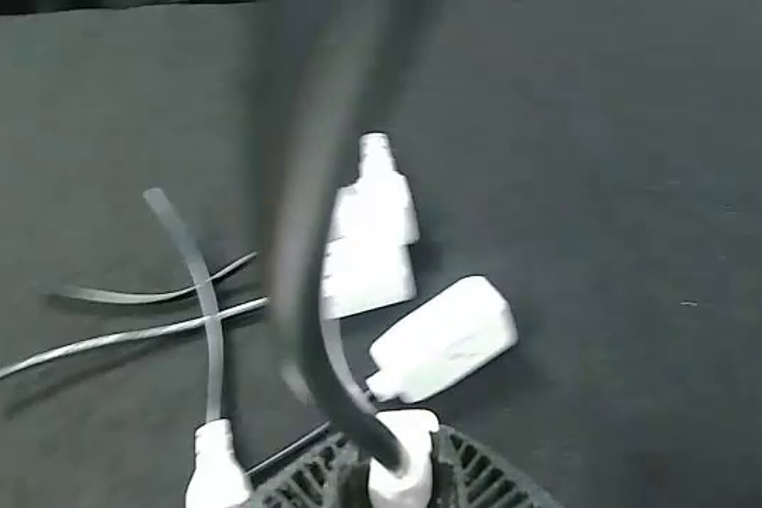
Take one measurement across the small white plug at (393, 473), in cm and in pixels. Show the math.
Physical size ≈ 1.2 cm
Edges: (368, 473), (431, 474)
Size in the image = sqrt((431 - 368)^2 + (474 - 473)^2) = 63 px
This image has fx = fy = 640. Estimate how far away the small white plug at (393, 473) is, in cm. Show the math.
Distance from the camera = focal length * physical size / size in the image = 640 * 1.2 / 63 = 12.2 cm
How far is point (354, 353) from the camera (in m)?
0.257
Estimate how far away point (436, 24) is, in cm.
34.2
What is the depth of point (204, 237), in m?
0.299
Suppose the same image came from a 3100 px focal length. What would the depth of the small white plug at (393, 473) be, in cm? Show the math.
Distance from the camera = focal length * physical size / size in the image = 3100 * 1.2 / 63 = 59.0 cm
